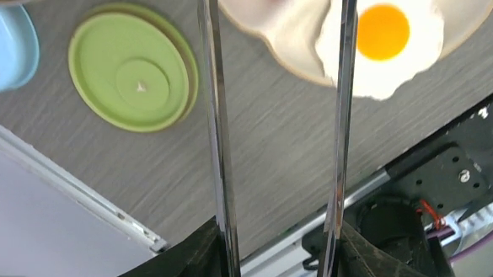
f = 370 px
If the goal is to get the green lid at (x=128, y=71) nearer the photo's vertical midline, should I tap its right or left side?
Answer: Left.
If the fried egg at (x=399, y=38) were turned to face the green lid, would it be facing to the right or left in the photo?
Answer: Left.
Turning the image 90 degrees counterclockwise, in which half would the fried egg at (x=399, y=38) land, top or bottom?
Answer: Top.
